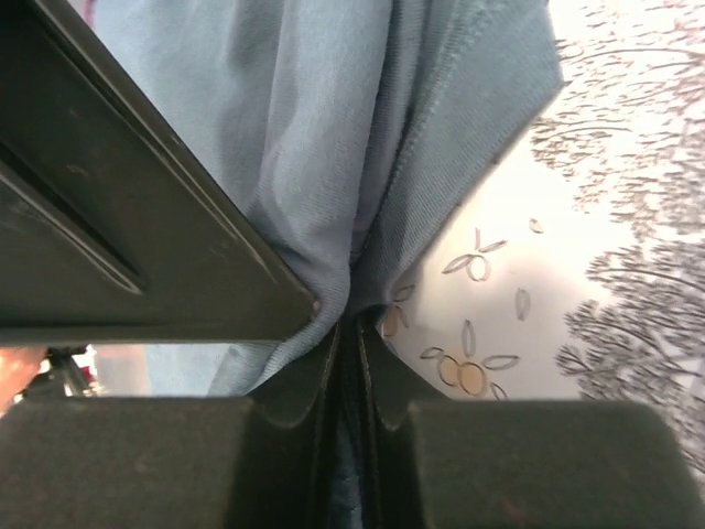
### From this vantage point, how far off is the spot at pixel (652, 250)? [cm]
Approx. 8.3 centimeters.

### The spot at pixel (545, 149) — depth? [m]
Approx. 0.097 meters.

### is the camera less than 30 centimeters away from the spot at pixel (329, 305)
Yep.

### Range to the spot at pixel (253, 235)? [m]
Approx. 0.090 meters.

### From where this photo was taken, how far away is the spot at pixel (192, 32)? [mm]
Approx. 191 millimeters.

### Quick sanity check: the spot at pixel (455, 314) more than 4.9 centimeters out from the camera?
Yep.

